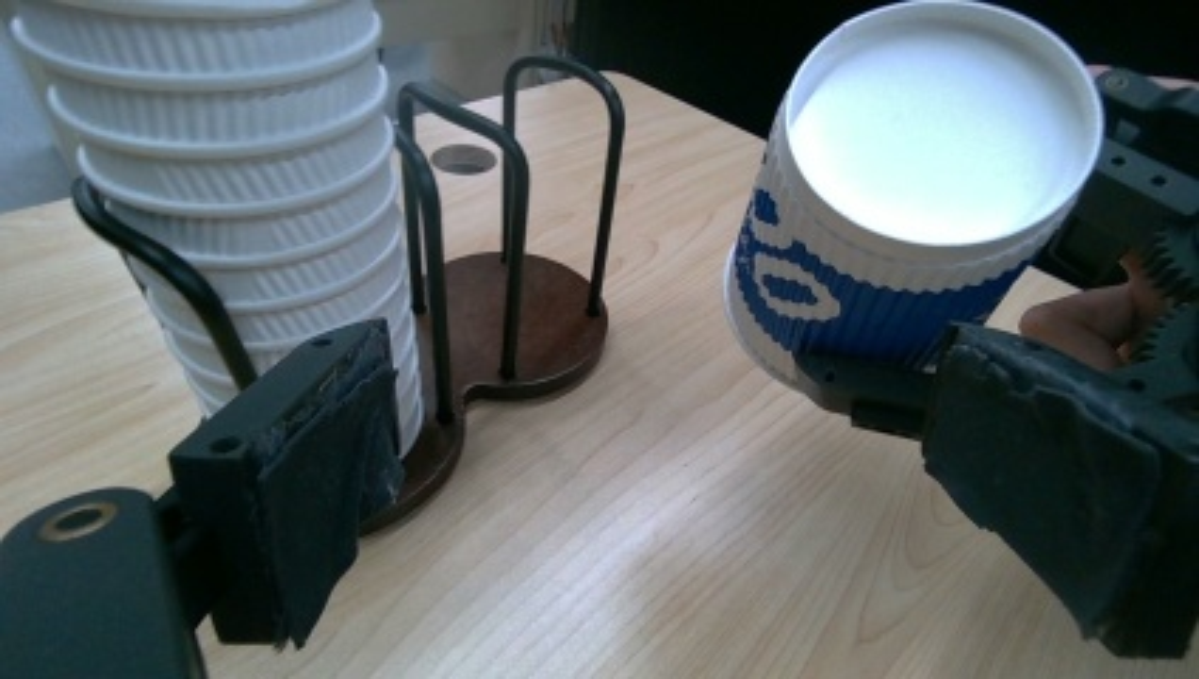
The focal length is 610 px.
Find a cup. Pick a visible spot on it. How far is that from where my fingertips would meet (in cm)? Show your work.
Where the fingertips would meet: pixel (655, 374), depth ≈ 11.2 cm
Cup: pixel (937, 131), depth ≈ 13.1 cm
Ahead = object depth - fingertip depth = 13.1 - 11.2 = 1.9 cm
Right of the fingertips ≈ 6.2 cm
Down from the fingertips ≈ -5.1 cm
Distance = √(ahead² + right² + down²) = √(1.9² + 6.2² + (-5.1)²) = 8.2 cm
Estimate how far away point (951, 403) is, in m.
0.088
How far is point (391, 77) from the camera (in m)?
2.184
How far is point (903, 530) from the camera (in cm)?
26.4
